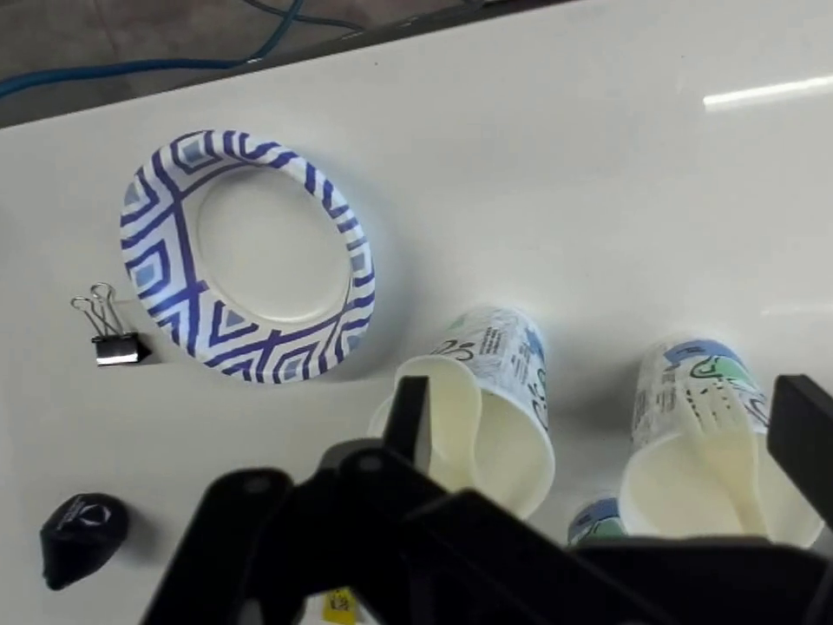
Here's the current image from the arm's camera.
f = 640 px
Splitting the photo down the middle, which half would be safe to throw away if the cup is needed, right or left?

Left.

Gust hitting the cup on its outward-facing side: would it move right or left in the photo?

Left.

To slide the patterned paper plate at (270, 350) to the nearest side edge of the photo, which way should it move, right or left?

Left.

